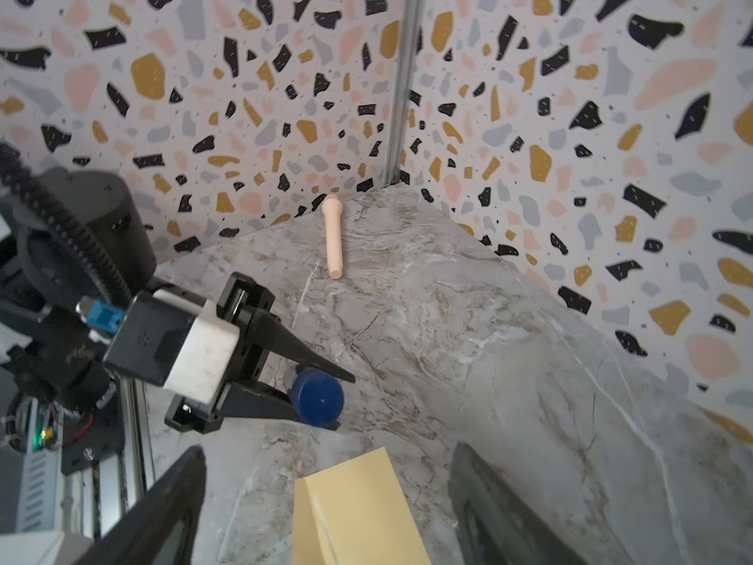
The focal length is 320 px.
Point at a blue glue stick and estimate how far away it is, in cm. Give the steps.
Location: (318, 396)
Opposite edges: (290, 389), (343, 406)
Apparent size = √((343 - 290)² + (406 - 389)²) = 56 px
Real size ≈ 2.9 cm
Distance = focal length · real size / apparent size = 320 · 2.9 / 56 = 16.6 cm
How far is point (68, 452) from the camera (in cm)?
41.5
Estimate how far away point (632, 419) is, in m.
0.45
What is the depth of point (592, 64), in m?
0.46
